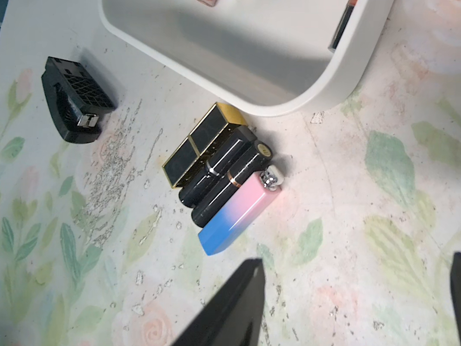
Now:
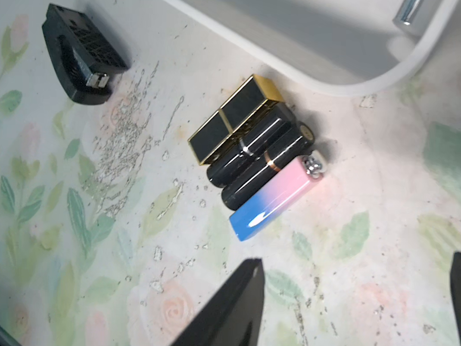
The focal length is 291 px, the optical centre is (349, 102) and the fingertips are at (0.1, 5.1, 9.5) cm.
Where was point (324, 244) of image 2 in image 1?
[284, 253]
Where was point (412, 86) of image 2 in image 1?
[353, 101]
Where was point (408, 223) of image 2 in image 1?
[355, 225]
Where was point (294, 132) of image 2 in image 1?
[252, 151]
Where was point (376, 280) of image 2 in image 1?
[330, 283]
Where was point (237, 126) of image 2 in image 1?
[203, 149]
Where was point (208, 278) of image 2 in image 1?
[184, 297]
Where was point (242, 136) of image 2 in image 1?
[208, 158]
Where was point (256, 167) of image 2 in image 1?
[221, 185]
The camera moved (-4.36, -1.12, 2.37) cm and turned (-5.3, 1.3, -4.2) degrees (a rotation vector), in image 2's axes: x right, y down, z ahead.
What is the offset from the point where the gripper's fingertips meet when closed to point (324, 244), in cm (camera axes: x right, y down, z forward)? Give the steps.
Same point in image 1: (284, 253)
Lens distortion: small
With the camera's turn undone = (284, 253) rotated by (5.3, -1.3, 4.2) degrees = (270, 216)
Parallax in x = 270 − 324 = -54 px
Pixels from centre = 270 − 349 = -79 px
Depth = (focal length × move right − pixels from centre × move ahead) ÷ parallax = (291 × (-4.36) − (-79) × 2.37) ÷ (-54) = (-1268.76 − (-187.23)) ÷ (-54) = -1081.53 ÷ (-54) = 20.0 cm
Right of the camera ≈ -1.7 cm
Down from the camera ≈ 9.1 cm
From the fingertips = (right, down, depth) − fingertips = (-1.7, 9.1, 20.0) − (0.1, 5.1, 9.5) = (-1.8, 4.0, 10.5) cm
Between the fingers? no
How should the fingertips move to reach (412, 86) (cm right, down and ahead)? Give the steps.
Same point in image 1: (353, 101)
Lens distortion: small
With the camera's turn undone = (353, 101) rotated by (5.3, -1.3, 4.2) degrees = (347, 74)
Parallax in x = 347 − 412 = -65 px
Pixels from centre = 347 − 349 = -2 px
Depth = (focal length × move right − pixels from centre × move ahead) ÷ parallax = (291 × (-4.36) − (-2) × 2.37) ÷ (-65) = (-1268.76 − (-4.74)) ÷ (-65) = -1264.02 ÷ (-65) = 19.4 cm
Right of the camera ≈ 4.2 cm
Down from the camera ≈ -0.9 cm
From the fingertips = (right, down, depth) − fingertips = (4.2, -0.9, 19.4) − (0.1, 5.1, 9.5) = (4.1, -6.0, 9.9) cm
Between the fingers? no
